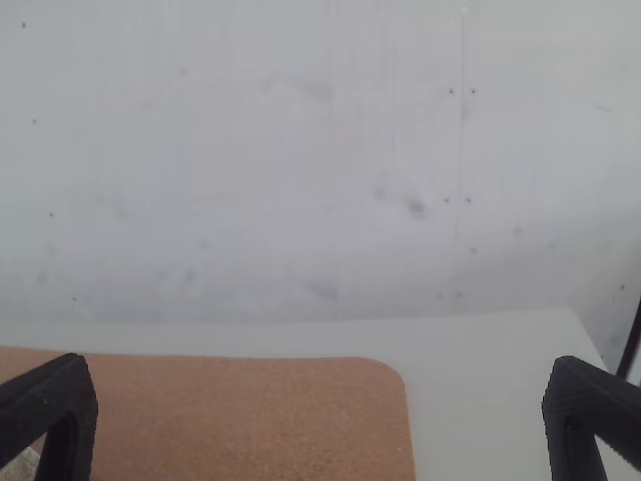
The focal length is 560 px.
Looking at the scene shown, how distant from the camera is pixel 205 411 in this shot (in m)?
0.395

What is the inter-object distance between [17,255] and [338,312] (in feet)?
1.830

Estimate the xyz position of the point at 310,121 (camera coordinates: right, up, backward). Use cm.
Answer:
(-2.3, 17.3, -71.0)

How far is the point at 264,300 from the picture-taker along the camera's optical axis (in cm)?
84.6

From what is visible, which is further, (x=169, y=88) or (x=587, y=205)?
(x=587, y=205)

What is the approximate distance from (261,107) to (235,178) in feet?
0.357

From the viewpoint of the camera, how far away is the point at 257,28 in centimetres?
65.0

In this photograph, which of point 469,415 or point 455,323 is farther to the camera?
point 455,323

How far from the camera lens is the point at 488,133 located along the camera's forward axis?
0.713m

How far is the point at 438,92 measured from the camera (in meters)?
0.688

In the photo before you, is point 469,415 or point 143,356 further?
point 143,356

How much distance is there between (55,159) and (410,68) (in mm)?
531

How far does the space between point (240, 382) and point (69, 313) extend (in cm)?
58.3

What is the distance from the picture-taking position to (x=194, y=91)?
690 mm

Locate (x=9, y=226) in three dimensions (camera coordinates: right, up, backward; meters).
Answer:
(-0.536, 0.044, -0.782)

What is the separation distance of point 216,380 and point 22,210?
56.0cm

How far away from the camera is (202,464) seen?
34.8cm

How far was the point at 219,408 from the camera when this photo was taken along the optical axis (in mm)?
399

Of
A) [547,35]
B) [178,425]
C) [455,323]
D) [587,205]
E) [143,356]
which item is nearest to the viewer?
[178,425]

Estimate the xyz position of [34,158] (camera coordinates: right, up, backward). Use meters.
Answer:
(-0.454, 0.146, -0.729)

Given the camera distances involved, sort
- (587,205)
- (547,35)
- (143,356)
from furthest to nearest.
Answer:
(587,205), (547,35), (143,356)

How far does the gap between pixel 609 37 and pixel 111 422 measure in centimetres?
76.8

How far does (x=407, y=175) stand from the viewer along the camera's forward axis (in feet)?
2.445
